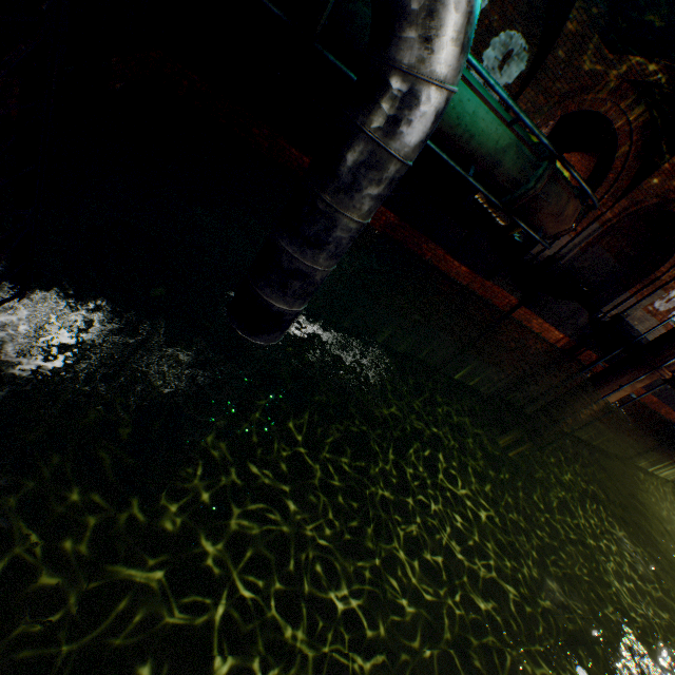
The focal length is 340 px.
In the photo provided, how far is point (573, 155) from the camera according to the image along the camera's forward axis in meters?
17.3

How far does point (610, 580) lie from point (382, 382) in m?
10.6

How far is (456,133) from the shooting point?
5344 millimetres

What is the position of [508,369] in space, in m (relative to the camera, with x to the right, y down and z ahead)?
(6.38, 1.20, 12.55)

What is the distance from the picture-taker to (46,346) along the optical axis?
5.45 m

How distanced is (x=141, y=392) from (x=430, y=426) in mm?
8507

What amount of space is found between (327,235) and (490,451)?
40.5 ft

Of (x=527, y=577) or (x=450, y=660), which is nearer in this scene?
(x=450, y=660)

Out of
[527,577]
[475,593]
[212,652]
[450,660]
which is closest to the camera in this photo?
[212,652]

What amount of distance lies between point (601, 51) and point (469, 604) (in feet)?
41.4

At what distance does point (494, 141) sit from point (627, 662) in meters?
13.7

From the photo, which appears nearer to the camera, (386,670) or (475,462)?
(386,670)

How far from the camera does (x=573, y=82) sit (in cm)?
804

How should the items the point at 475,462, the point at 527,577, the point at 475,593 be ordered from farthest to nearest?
the point at 475,462 > the point at 527,577 > the point at 475,593

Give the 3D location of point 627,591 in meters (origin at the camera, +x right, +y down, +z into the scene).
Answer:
(10.36, 9.08, 12.08)

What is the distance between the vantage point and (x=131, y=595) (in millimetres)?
4602

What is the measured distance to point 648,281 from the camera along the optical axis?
13109mm

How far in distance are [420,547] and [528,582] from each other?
3.80 meters

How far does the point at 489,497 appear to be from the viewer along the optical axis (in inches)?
422

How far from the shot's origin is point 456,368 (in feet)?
40.4

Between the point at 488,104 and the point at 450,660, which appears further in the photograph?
the point at 450,660

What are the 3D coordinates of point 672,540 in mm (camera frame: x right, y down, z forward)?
(17162, 10405, 17297)

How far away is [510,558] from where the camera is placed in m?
9.41
